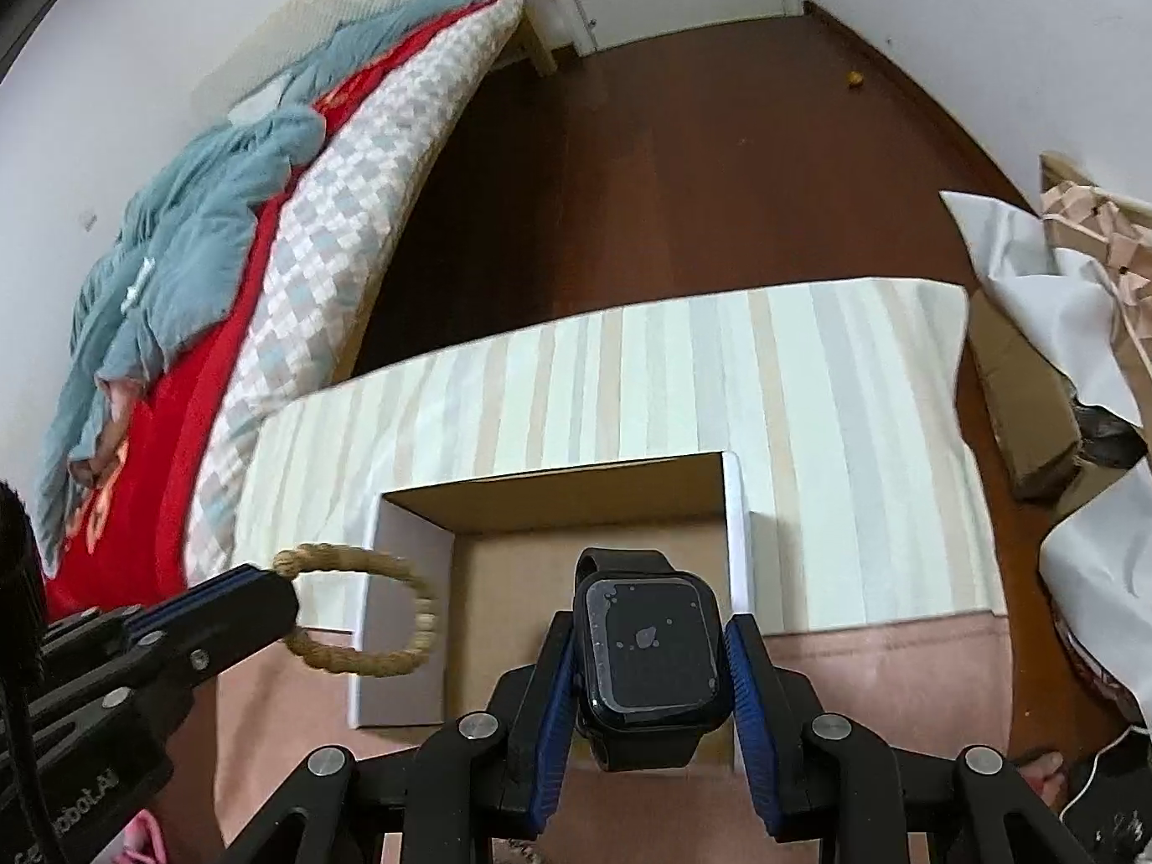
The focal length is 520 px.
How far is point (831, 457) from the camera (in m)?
0.258
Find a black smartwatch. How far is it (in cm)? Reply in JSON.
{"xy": [654, 677], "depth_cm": 10.2}
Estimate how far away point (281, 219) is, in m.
0.519
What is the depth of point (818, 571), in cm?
24.0
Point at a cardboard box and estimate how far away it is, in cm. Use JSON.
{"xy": [1026, 393], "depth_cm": 51.5}
